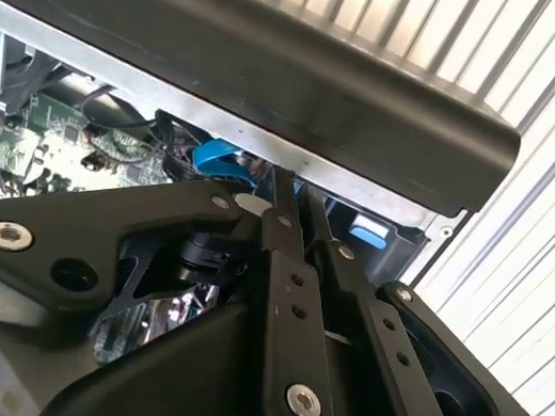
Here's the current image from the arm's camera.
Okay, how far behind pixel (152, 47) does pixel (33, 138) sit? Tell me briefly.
Roughly 8.0 inches farther from the camera.
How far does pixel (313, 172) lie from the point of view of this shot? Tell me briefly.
6.5 inches.
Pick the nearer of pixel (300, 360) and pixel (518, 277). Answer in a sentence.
It looks like pixel (300, 360) is nearer.
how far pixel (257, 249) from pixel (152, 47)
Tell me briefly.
About 3.7 inches, straight-line.
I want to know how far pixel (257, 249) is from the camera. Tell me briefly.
Looks like 4.3 inches.
